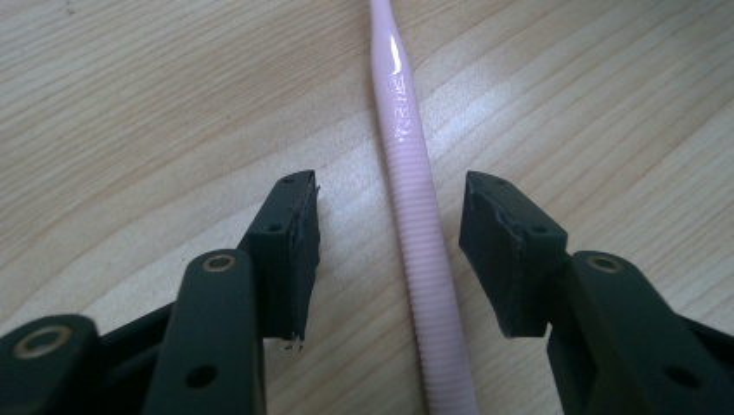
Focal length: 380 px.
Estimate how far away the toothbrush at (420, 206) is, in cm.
11.4
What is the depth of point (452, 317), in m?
0.105
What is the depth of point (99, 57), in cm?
12.4
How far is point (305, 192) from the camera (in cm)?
9.0
